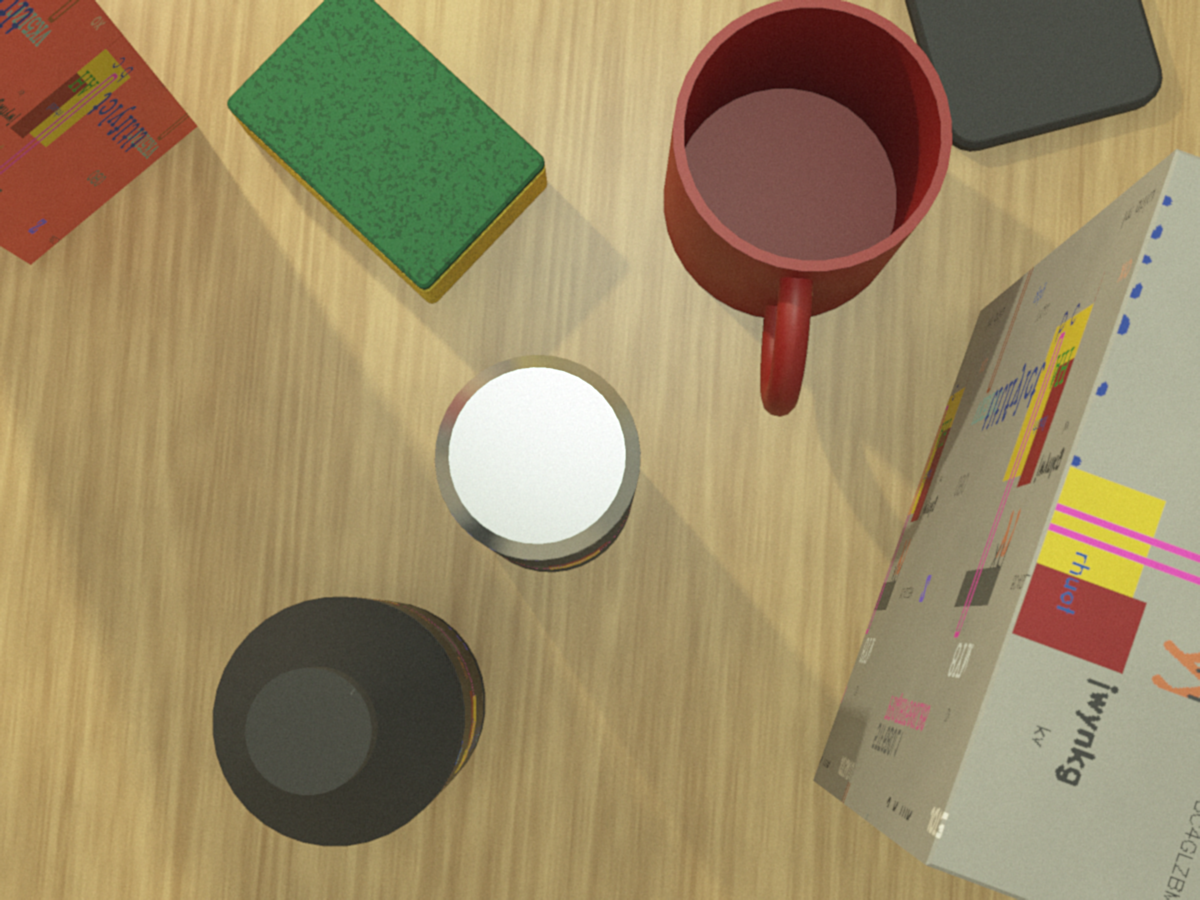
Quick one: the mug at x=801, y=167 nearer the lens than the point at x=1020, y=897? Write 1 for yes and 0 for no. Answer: 0
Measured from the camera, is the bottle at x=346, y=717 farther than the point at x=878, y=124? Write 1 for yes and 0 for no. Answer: 0
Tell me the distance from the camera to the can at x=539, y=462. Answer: about 509 millimetres
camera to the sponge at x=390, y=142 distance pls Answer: about 618 millimetres
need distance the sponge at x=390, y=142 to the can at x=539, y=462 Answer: about 155 millimetres
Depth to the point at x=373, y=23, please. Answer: about 621 millimetres
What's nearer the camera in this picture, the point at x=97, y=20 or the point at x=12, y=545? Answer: the point at x=97, y=20
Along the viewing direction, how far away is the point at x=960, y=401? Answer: about 615 millimetres
